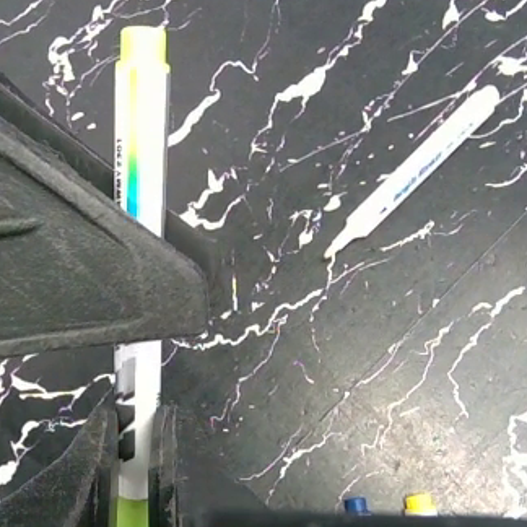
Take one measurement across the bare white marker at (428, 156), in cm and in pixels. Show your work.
Physical size: about 11.5 cm
Edges: (327, 256), (496, 90)
Size in the image = sqrt((496 - 327)^2 + (256 - 90)^2) = 237 px
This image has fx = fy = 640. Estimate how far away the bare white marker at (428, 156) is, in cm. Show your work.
Depth = focal length * physical size / size in the image = 640 * 11.5 / 237 = 31.1 cm
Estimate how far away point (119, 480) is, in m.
0.15
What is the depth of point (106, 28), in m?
0.37
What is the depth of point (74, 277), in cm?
11.7
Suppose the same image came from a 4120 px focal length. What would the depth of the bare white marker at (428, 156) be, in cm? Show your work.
Depth = focal length * physical size / size in the image = 4120 * 11.5 / 237 = 199.9 cm
